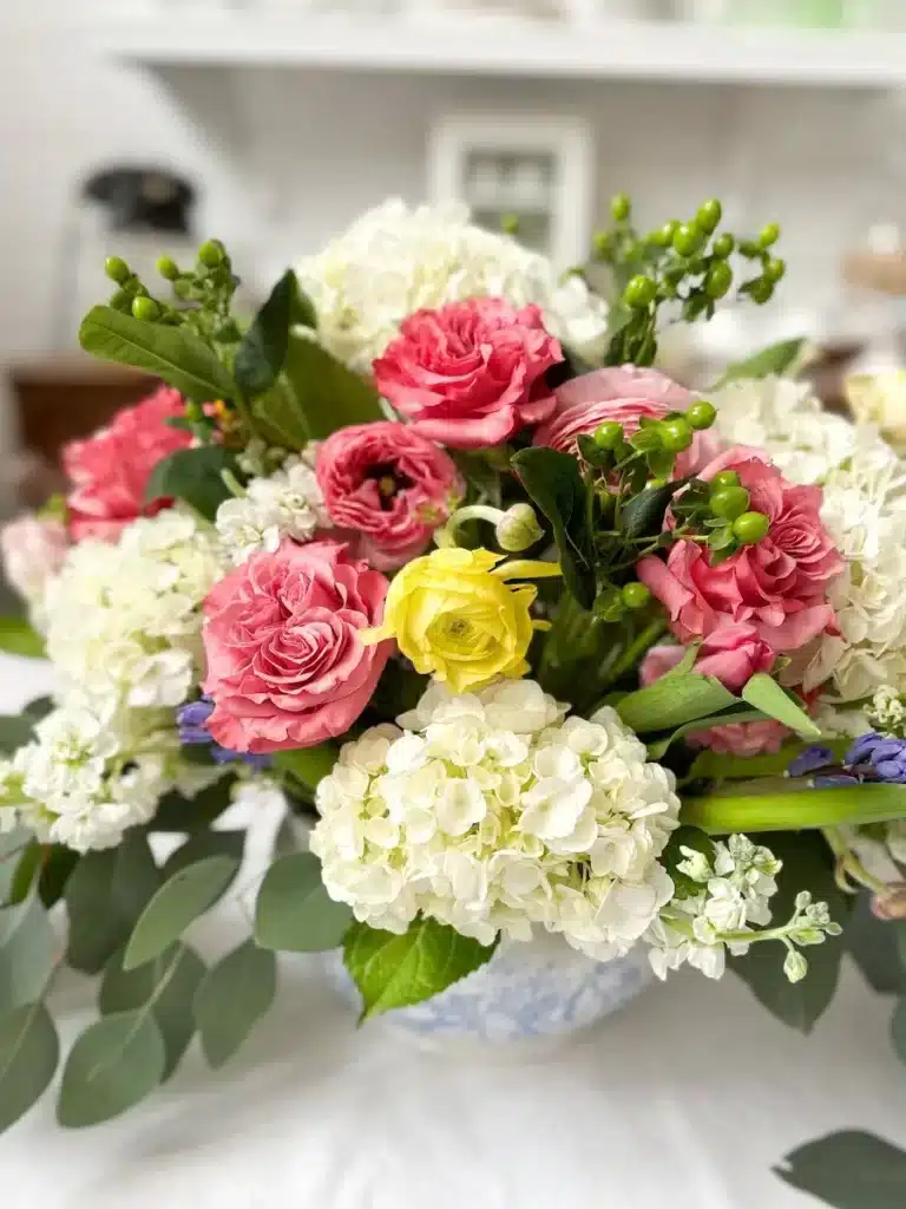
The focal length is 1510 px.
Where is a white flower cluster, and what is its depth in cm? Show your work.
Location: (500, 822)
Endpoints: (319, 804), (667, 837)
Span in the image = √((667 − 319)² + (837 − 804)²) = 350 px
True span ≈ 13.3 cm
Distance = focal length × true span / span in the image = 1510 × 13.3 / 350 = 57.4 cm
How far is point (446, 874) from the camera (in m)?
0.562
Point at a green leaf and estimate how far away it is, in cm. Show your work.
Location: (821, 958)
Endpoints: (790, 1025), (807, 832)
Span in the image = √((807 − 790)² + (1025 − 832)²) = 194 px
True span ≈ 8.6 cm
Distance = focal length × true span / span in the image = 1510 × 8.6 / 194 = 66.9 cm
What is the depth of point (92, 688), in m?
0.653
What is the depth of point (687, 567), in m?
0.579
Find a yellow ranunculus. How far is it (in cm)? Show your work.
Location: (463, 615)
Endpoints: (361, 633), (529, 610)
Span in the image = √((529 − 361)² + (633 − 610)²) = 170 px
True span ≈ 6.3 cm
Distance = focal length × true span / span in the image = 1510 × 6.3 / 170 = 56.0 cm
